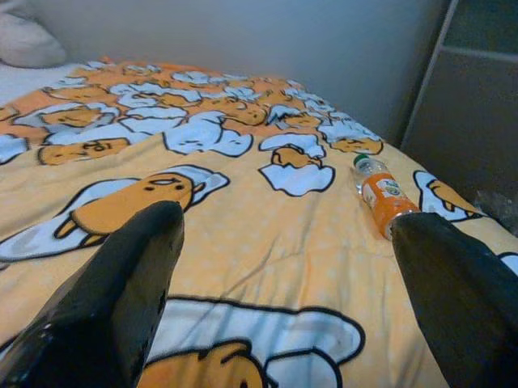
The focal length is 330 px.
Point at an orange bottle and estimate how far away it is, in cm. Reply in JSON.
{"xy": [384, 196], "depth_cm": 43.4}
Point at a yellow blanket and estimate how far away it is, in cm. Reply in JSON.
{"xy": [288, 297], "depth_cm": 32.3}
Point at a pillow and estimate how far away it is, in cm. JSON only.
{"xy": [27, 46], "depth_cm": 102.8}
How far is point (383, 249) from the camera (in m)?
0.397
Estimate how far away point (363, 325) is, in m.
0.324
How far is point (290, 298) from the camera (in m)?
0.322
